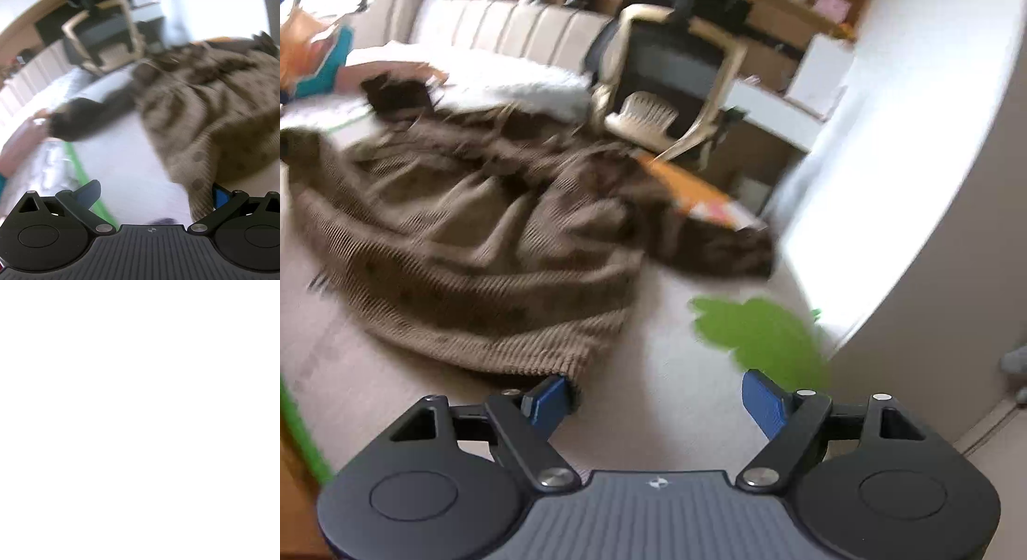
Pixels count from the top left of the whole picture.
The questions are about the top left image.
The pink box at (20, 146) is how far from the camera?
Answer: 40.8 cm from the camera.
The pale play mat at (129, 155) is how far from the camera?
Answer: 24.7 cm from the camera.
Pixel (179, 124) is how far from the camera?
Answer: 23.0 cm from the camera.
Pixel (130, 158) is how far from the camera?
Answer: 24.2 cm from the camera.
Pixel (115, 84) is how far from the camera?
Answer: 44.5 cm from the camera.
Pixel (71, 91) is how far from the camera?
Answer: 69.2 cm from the camera.
